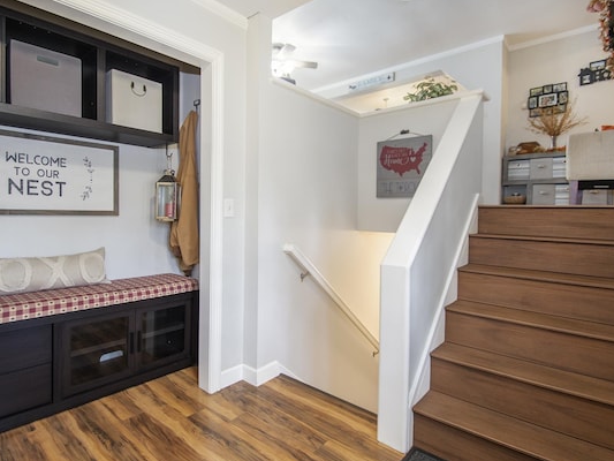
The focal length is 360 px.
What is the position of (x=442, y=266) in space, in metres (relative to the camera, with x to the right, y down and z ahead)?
(0.79, 0.21, 2.11)

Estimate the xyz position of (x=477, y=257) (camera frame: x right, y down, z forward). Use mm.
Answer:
(1156, 183, 2461)

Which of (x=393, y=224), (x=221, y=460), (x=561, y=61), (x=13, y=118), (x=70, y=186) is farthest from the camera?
(x=561, y=61)

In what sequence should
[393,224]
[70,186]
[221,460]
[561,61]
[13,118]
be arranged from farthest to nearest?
[561,61] → [393,224] → [70,186] → [13,118] → [221,460]

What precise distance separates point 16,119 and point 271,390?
2.22 metres

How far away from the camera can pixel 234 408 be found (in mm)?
2066

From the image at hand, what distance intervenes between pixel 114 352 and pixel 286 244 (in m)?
1.31

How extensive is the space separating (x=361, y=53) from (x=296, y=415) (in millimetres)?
4053

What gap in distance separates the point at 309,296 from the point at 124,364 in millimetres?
1378

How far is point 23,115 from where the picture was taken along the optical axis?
1.86 metres

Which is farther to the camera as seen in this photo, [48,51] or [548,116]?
[548,116]

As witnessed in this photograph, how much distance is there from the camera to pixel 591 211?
2.24 meters

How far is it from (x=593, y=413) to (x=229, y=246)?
6.52ft

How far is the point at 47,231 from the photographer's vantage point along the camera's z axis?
230cm

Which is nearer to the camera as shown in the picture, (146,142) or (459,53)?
(146,142)

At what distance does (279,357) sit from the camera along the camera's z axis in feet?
8.40

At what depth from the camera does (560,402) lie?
1563 millimetres

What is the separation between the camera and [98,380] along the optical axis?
6.99ft

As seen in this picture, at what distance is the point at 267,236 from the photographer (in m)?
2.43

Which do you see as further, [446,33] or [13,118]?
[446,33]

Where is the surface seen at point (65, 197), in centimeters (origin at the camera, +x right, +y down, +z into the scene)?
(-165, -22, 236)

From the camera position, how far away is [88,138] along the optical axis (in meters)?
2.45

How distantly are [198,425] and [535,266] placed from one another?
7.15ft
